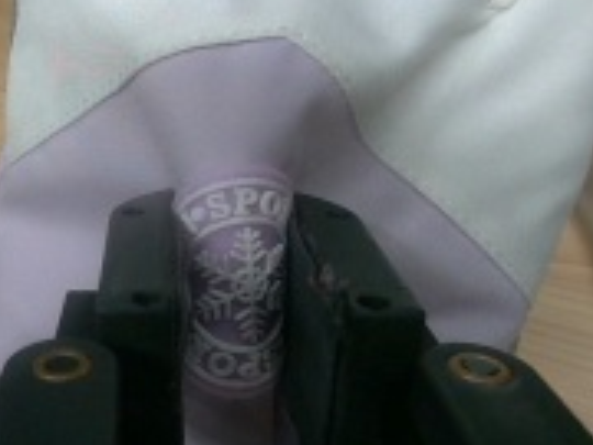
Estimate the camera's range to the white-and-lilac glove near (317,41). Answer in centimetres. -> 10.0 centimetres
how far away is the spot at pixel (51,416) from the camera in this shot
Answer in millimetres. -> 60 millimetres
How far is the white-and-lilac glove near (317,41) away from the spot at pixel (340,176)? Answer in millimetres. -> 24 millimetres
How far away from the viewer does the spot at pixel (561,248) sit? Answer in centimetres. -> 25.7 centimetres
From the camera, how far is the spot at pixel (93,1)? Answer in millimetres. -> 104 millimetres
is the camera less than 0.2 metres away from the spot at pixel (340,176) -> yes
